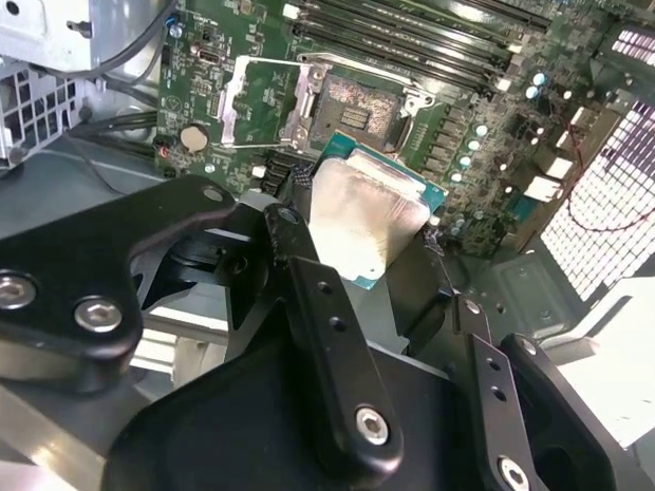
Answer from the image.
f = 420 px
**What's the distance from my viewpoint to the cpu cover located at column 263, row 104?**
30.8 centimetres

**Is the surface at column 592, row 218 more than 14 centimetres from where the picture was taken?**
Yep

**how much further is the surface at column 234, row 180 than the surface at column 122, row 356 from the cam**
28.5 centimetres

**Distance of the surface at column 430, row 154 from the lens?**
32.6 centimetres

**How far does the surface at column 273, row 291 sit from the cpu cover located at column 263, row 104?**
24.7 centimetres

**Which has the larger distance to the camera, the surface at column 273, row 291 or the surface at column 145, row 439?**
The surface at column 273, row 291

